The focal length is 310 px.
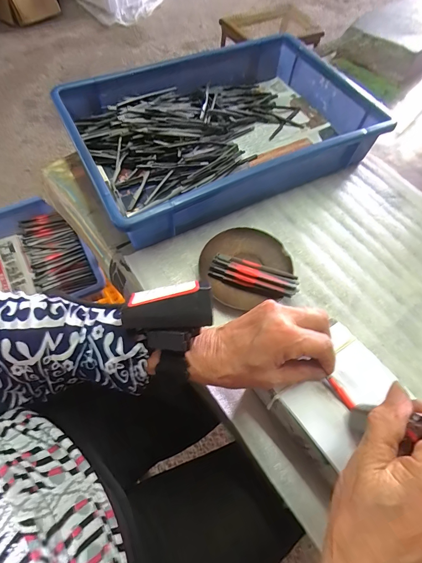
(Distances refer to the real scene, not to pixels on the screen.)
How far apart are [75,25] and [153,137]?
75.83 inches

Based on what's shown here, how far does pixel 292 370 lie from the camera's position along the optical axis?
0.849 ft

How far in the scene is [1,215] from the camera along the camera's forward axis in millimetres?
697

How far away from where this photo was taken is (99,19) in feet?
5.691

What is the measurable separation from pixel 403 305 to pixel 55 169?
0.525 m

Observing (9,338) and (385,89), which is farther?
(385,89)

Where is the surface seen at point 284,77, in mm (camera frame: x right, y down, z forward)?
(141, -392, 600)

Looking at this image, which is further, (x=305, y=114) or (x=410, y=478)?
(x=305, y=114)

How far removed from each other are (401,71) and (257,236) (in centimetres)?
53.1

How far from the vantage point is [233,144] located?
504 millimetres

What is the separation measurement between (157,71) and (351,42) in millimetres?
435

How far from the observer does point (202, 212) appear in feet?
1.334

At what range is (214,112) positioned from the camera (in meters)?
0.498

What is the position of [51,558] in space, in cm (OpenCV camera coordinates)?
(-10.5, 18.2, 20.5)

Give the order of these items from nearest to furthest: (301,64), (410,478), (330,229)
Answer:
(410,478) < (330,229) < (301,64)

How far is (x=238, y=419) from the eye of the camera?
1.030 ft

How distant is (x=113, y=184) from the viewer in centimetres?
45.8

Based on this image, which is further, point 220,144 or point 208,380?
point 220,144

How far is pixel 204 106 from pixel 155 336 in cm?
42.6

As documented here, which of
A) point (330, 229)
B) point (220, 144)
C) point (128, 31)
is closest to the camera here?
point (330, 229)

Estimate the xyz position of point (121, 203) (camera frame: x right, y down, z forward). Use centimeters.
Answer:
(-12.6, -11.0, 43.7)

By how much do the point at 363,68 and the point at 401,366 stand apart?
0.660 metres

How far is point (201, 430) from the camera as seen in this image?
0.422 m
